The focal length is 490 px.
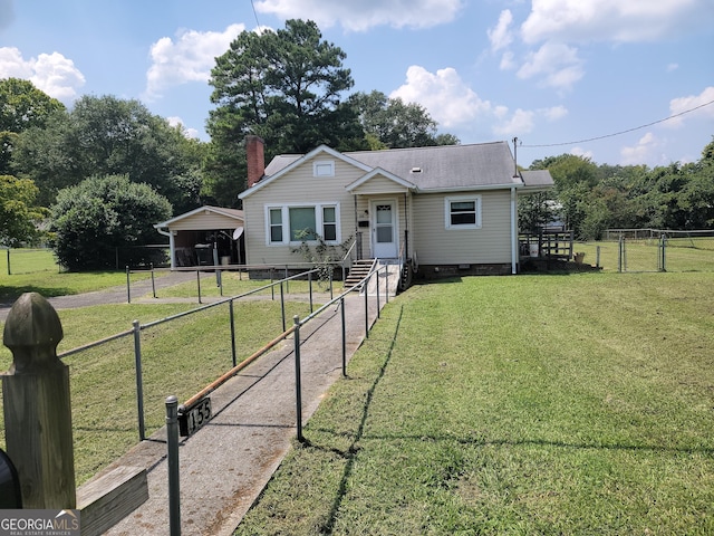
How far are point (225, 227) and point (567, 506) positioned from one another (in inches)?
832

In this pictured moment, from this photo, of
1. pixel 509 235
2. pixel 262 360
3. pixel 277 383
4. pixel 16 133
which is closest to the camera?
pixel 277 383

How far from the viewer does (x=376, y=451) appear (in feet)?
13.5

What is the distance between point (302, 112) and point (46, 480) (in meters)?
42.6

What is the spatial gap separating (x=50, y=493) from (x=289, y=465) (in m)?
2.87

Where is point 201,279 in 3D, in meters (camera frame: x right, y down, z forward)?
(-6.50, 0.49, 20.34)

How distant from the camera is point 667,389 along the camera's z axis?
557 cm

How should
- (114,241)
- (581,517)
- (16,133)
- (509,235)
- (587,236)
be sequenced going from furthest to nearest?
1. (16,133)
2. (587,236)
3. (114,241)
4. (509,235)
5. (581,517)

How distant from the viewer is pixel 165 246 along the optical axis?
26.3m

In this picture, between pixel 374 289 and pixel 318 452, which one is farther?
pixel 374 289

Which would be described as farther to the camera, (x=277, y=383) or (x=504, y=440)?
(x=277, y=383)

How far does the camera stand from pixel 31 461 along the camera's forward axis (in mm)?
1193

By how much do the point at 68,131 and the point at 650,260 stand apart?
159ft

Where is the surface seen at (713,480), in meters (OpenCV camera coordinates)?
(2.63, 1.57, 3.59)

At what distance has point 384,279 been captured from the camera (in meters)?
15.2

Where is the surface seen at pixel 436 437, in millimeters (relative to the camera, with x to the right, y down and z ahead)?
(714, 1513, 4359)

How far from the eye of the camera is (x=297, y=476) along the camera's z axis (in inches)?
147

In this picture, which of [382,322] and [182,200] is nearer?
[382,322]

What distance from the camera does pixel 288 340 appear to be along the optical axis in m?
8.91

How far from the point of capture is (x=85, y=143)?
46500mm

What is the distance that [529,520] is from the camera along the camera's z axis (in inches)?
123

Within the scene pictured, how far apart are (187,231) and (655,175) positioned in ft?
166

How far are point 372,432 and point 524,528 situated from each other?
67.4 inches
